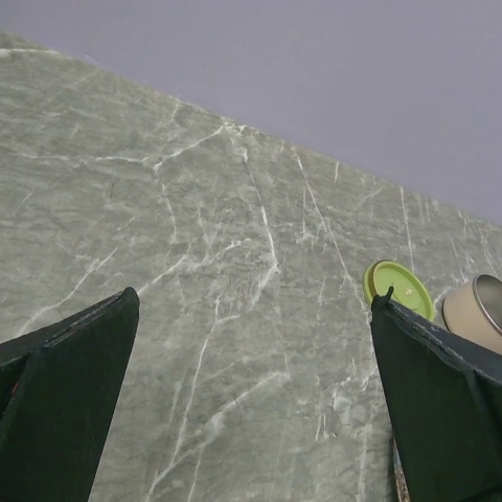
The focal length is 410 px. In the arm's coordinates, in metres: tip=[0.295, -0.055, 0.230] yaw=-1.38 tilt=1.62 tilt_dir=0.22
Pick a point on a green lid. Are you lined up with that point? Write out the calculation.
Green lid: pixel (383, 274)
Where the gripper would land if it went straight down: (115, 457)
Offset right in the image ≈ 0.287 m
Offset up in the image ≈ 0.275 m
Image right, in the arm's axes = (cos(yaw), sin(yaw)) = (cos(-1.38), sin(-1.38)) = (0.190, -0.982)
Image up, in the arm's axes = (-sin(yaw), cos(yaw)) = (0.982, 0.190)
Move = offset right × image right + offset up × image up = 0.287 × (0.190, -0.982) + 0.275 × (0.982, 0.190) = (0.325, -0.230) m
Goal = tip + move = (0.295, -0.055) + (0.325, -0.230) = (0.620, -0.285) m
Length of the move = √(0.325² + (-0.230)²) = 0.398 m
Lined up (within 0.02 m)? 0.398 ≥ 0.02, so no
